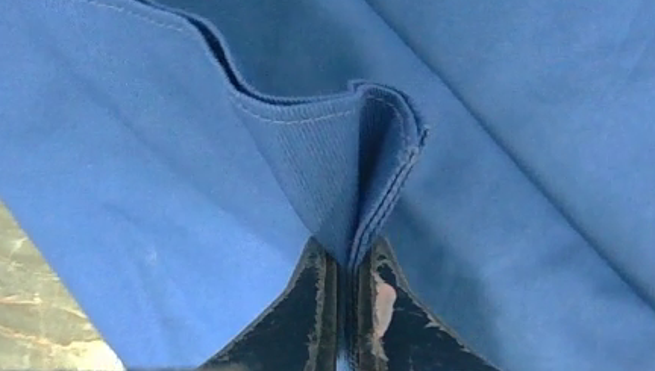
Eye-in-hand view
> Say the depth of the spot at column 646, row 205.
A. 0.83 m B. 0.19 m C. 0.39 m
B
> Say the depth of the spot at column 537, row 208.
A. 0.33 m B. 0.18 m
B
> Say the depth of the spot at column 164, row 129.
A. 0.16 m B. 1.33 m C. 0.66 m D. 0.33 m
A
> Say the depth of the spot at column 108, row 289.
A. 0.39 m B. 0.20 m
B
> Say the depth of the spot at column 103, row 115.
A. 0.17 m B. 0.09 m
A
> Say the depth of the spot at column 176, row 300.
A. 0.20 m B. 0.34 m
A
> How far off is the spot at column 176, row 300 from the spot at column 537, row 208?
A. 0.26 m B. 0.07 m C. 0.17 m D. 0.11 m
D
